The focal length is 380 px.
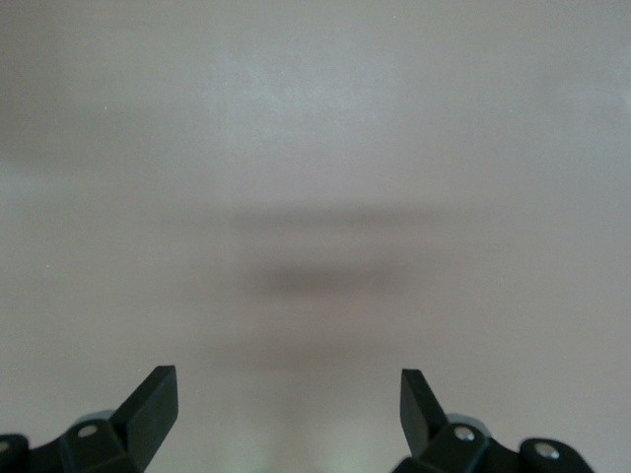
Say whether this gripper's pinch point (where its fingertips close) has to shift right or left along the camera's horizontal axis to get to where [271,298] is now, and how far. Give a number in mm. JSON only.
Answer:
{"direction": "left", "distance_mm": 58}

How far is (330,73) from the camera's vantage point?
0.501 m

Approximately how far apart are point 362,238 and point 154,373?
1.410ft

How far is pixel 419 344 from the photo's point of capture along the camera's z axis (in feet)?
1.918

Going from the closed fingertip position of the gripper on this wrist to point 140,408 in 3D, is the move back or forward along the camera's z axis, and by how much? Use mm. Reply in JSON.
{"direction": "back", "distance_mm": 45}

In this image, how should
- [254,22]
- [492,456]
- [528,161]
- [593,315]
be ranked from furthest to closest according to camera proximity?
[593,315], [528,161], [254,22], [492,456]

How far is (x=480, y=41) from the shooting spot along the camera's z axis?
1.624 feet

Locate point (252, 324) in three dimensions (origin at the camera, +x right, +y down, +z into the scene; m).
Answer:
(-0.098, 0.131, 0.574)

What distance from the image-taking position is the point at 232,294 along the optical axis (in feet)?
1.851

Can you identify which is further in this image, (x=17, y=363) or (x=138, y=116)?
(x=17, y=363)

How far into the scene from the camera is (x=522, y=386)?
23.70 inches

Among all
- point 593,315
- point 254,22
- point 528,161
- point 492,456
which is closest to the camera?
point 492,456

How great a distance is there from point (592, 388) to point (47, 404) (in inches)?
34.08

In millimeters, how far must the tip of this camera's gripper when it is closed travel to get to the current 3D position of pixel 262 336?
431

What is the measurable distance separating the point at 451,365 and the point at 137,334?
0.484 meters

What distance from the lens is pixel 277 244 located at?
0.549m

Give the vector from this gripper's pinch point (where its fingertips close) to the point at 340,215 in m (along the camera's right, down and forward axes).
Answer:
(0.043, -0.092, 0.378)

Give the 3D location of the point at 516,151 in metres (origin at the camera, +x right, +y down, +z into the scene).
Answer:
(0.275, -0.120, 0.526)

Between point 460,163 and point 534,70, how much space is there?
0.152 m

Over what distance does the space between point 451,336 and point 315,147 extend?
35.0 cm

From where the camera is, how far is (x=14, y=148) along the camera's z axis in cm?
51.6

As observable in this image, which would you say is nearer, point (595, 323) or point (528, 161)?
point (528, 161)

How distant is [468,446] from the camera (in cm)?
9.9

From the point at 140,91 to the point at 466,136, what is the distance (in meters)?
0.443

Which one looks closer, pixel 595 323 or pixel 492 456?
pixel 492 456

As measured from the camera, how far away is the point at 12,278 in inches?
21.84

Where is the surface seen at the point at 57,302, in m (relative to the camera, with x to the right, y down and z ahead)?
(-0.388, 0.095, 0.563)
